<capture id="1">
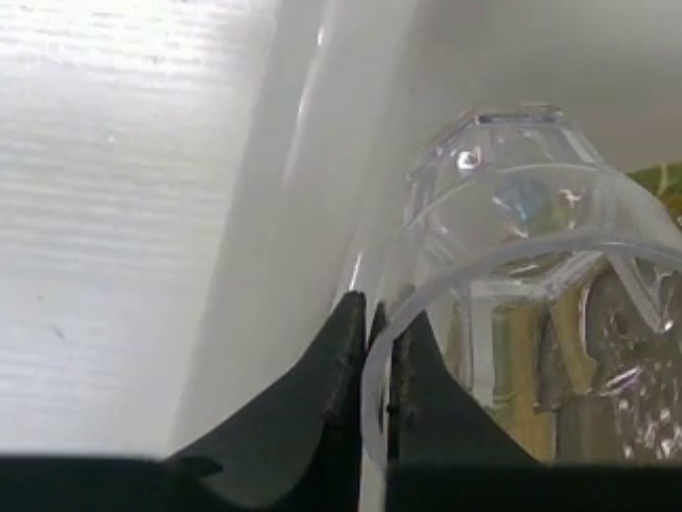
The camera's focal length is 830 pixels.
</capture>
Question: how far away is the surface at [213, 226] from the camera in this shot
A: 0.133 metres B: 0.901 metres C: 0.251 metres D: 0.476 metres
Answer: C

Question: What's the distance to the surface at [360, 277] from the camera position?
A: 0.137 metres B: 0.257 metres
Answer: B

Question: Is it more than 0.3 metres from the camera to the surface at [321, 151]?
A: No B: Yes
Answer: A

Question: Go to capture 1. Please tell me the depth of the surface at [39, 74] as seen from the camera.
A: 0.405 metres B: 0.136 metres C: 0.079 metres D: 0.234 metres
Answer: D

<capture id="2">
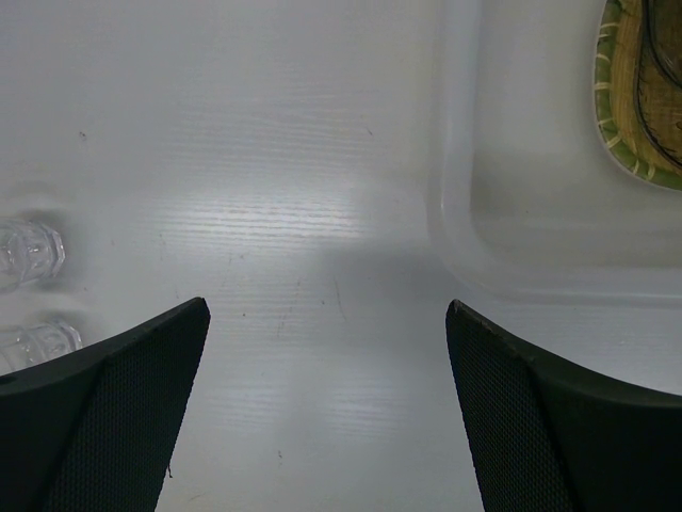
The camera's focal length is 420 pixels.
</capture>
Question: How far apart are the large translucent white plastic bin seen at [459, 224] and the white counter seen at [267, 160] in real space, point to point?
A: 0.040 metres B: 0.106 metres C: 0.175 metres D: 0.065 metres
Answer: C

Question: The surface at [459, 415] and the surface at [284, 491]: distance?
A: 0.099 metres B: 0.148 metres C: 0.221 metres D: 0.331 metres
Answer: B

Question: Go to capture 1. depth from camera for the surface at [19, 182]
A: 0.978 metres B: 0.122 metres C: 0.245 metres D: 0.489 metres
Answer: C

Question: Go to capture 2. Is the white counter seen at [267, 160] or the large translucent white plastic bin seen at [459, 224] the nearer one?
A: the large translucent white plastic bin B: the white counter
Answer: A

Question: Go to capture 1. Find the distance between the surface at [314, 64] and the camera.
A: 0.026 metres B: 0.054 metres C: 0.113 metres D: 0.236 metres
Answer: D

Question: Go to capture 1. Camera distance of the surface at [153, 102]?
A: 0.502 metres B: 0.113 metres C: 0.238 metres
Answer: C

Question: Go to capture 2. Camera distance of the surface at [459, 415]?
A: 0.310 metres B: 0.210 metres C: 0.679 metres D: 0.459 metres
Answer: A

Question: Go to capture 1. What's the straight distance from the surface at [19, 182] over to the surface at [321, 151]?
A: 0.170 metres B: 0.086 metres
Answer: B

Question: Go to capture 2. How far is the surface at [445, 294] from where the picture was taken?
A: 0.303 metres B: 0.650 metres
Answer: A

